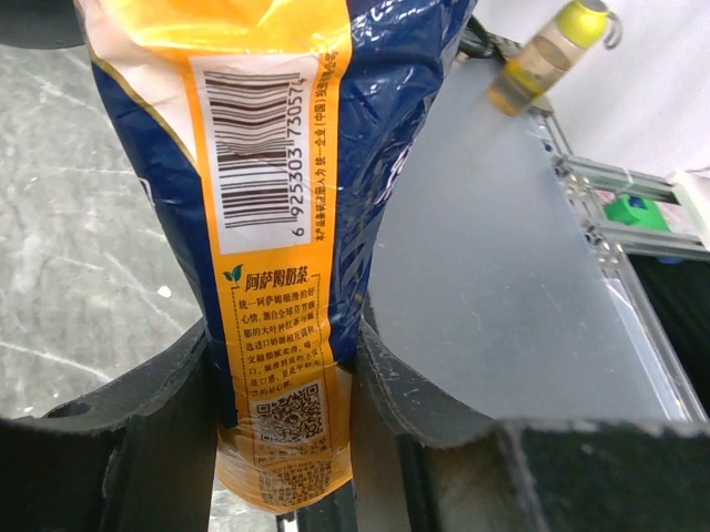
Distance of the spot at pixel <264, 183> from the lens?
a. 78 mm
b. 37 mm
a. 78 mm
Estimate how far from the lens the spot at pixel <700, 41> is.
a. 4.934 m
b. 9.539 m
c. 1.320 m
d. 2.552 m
c. 1.320 m
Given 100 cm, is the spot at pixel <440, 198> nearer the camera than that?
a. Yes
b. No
a. Yes
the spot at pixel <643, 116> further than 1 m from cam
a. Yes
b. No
a. Yes
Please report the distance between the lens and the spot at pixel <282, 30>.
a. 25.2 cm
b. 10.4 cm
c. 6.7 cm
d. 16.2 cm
c. 6.7 cm
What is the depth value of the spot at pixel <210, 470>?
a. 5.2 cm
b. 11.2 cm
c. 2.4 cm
b. 11.2 cm
